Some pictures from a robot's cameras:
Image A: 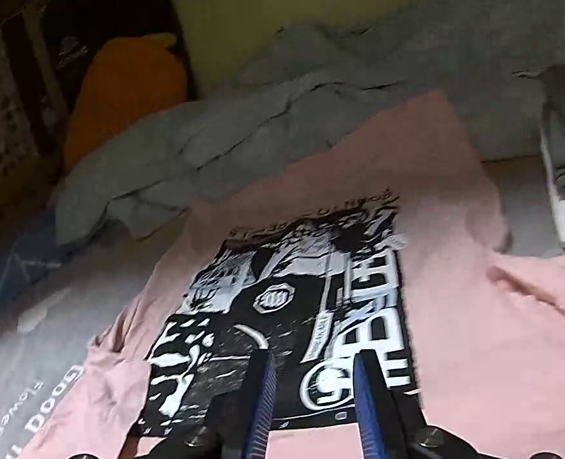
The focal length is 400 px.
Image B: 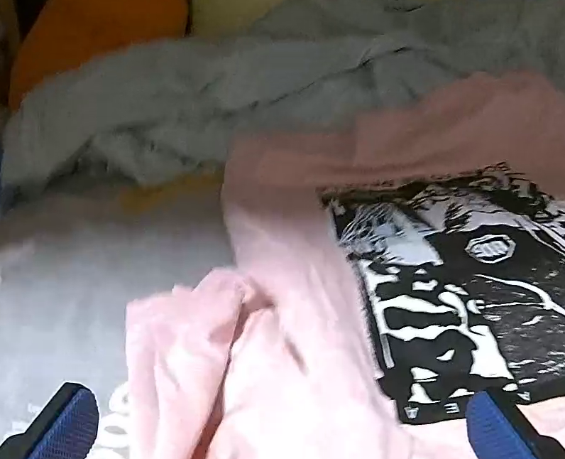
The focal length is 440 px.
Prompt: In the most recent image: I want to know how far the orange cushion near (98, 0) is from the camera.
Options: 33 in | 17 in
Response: 33 in

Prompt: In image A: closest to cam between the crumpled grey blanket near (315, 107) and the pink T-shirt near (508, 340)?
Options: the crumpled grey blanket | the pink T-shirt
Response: the pink T-shirt

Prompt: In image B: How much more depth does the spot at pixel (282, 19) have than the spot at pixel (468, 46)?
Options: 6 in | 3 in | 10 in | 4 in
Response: 6 in

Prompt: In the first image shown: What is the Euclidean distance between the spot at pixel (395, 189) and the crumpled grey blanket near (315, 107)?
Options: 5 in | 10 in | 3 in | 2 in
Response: 10 in

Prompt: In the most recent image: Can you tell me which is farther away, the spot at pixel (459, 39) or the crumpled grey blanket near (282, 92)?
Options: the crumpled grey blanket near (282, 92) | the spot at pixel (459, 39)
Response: the spot at pixel (459, 39)

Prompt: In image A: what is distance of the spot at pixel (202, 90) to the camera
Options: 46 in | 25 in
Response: 46 in

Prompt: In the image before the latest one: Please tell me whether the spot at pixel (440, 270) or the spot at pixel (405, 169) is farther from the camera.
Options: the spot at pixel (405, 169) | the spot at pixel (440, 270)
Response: the spot at pixel (405, 169)

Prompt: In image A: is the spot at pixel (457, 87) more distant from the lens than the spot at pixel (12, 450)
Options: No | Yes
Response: Yes

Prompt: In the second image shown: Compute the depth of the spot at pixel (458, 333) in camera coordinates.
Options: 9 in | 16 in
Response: 9 in

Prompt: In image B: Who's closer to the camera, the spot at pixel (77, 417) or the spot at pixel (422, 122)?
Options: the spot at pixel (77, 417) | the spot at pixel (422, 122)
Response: the spot at pixel (77, 417)

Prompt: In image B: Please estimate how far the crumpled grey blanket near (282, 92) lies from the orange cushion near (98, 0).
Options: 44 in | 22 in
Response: 22 in

